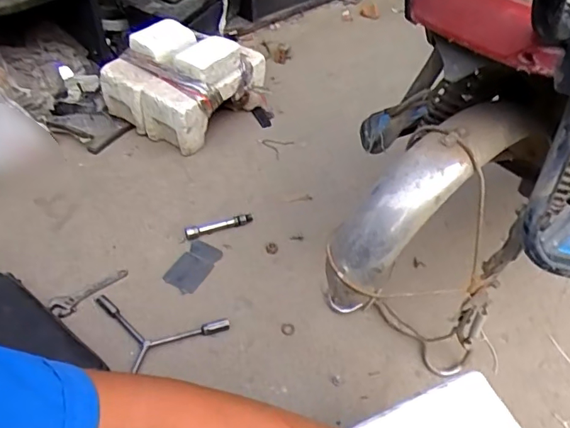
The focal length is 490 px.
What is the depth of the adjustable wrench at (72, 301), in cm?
87.9
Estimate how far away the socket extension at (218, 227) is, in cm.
100.9
